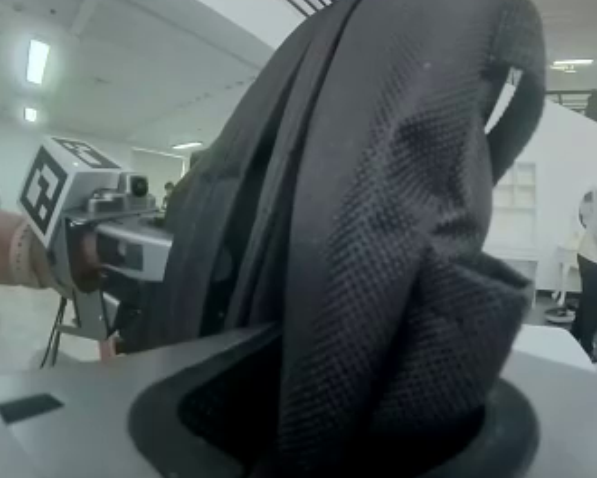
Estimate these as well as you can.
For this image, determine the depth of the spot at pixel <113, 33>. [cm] Roughly 178.9 centimetres.
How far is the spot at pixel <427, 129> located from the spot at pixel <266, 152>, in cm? About 6.5 centimetres.
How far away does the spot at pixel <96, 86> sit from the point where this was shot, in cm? The depth is 275.2 centimetres.
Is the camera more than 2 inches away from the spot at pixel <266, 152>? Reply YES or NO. YES
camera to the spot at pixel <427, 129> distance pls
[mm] It's 61 millimetres away.
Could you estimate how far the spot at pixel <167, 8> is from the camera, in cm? About 140.5 centimetres from the camera.
